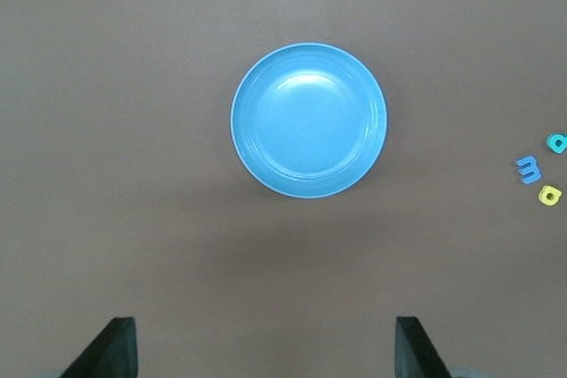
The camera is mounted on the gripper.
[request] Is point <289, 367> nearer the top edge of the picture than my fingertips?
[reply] No.
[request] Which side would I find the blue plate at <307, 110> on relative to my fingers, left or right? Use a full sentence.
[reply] The blue plate at <307, 110> lies to the gripper's right.
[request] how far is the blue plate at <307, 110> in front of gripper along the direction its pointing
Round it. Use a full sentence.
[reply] In the gripper's forward direction, the gap from the tips to the blue plate at <307, 110> measures 42 centimeters.
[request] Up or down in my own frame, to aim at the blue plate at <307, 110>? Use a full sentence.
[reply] Judging by the wrist camera, the tool tip reaches alignment with the blue plate at <307, 110> by moving up.
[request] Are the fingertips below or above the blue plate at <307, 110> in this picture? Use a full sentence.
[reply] In the picture, the fingertips are below the blue plate at <307, 110>.
